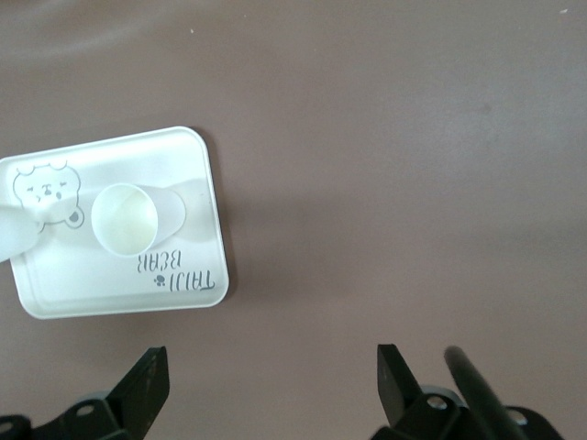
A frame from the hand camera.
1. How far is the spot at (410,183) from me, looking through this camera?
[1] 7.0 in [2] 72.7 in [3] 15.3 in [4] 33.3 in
3
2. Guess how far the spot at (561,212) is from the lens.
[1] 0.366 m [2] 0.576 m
1
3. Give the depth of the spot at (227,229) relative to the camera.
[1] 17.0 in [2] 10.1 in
1
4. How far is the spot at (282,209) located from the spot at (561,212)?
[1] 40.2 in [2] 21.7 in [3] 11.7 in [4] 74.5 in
3
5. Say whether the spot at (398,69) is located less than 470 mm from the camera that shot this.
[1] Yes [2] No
1
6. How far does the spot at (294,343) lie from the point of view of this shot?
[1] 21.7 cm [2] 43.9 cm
2
